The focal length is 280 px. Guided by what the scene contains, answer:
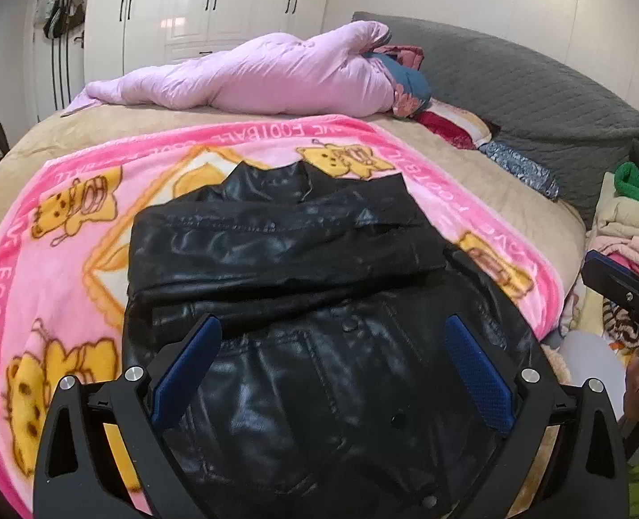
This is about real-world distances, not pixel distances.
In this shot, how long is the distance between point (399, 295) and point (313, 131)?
0.551 meters

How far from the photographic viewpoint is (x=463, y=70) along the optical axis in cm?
106.7

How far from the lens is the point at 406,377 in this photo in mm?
243

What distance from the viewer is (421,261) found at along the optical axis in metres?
0.331

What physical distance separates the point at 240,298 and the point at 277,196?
218mm

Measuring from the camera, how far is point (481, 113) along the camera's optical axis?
1.069 meters

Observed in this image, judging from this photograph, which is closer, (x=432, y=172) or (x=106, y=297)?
(x=106, y=297)

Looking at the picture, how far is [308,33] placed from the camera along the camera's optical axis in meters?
2.144

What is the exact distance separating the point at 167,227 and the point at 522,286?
54.0cm

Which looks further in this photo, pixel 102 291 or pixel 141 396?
pixel 102 291

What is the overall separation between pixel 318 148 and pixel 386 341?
1.662ft

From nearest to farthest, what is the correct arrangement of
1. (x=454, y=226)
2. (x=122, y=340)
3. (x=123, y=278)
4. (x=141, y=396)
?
(x=141, y=396) < (x=122, y=340) < (x=123, y=278) < (x=454, y=226)

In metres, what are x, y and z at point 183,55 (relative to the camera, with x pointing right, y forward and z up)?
(-1.268, 1.750, 1.815)

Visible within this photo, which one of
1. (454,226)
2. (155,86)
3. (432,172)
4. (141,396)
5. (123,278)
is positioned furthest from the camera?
(155,86)

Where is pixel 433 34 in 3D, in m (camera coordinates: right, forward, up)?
(0.674, 1.135, 1.347)

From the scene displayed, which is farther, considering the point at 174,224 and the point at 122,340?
the point at 174,224

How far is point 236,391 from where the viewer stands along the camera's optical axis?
8.37 inches

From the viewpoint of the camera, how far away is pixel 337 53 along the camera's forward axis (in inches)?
29.06

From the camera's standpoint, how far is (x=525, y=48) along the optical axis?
80.3 cm

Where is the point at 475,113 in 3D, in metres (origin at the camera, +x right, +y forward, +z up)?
(0.796, 1.096, 0.742)

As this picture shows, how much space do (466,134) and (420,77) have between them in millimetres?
350

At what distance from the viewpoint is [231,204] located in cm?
36.7

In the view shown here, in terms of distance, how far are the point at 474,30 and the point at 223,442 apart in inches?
79.70
